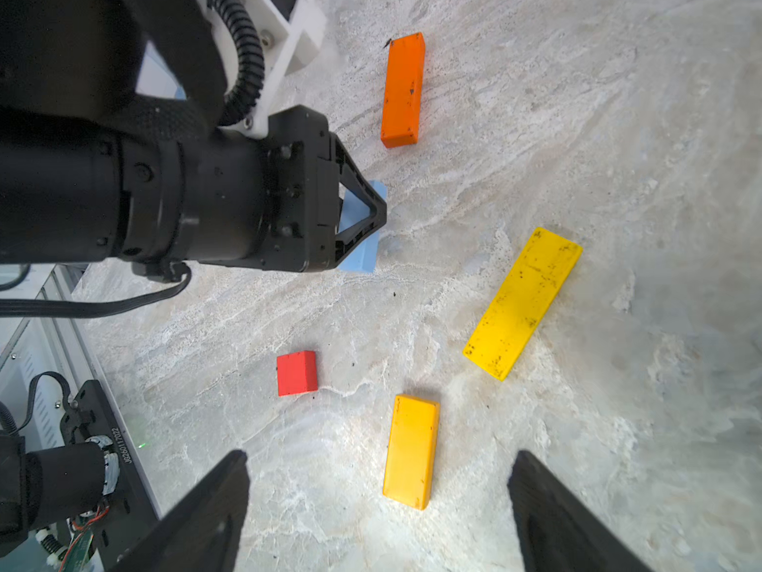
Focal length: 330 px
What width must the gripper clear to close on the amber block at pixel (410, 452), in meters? approximately 0.031m
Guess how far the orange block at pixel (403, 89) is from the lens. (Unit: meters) approximately 0.273m
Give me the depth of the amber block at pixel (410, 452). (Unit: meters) approximately 0.214m
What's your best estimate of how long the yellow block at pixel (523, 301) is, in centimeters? approximately 9.0cm
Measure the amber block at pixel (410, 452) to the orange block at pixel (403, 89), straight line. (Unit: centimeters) approximately 25.7cm
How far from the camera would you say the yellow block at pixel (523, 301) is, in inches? approximately 8.0in
